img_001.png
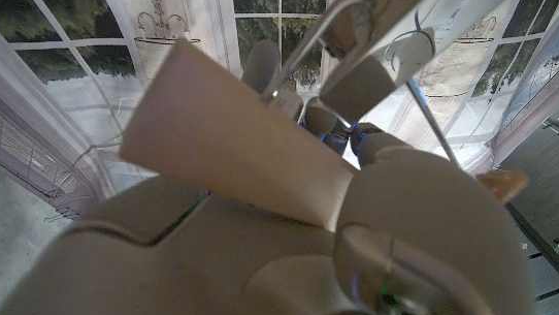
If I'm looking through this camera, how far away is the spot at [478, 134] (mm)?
625 mm.
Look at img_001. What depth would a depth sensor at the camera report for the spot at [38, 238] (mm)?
776 mm.
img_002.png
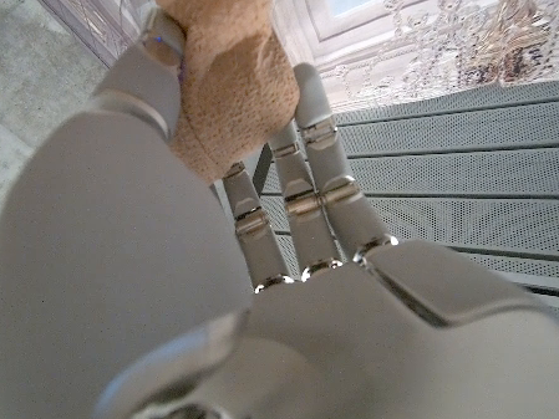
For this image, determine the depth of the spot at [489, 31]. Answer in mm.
357 mm.
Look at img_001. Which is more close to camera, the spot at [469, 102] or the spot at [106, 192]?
The spot at [469, 102].
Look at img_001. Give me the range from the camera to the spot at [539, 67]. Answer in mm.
604 mm.
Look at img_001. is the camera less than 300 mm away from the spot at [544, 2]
No.
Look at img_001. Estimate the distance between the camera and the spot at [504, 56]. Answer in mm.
478 mm.
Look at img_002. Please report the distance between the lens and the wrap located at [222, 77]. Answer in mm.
106 mm.
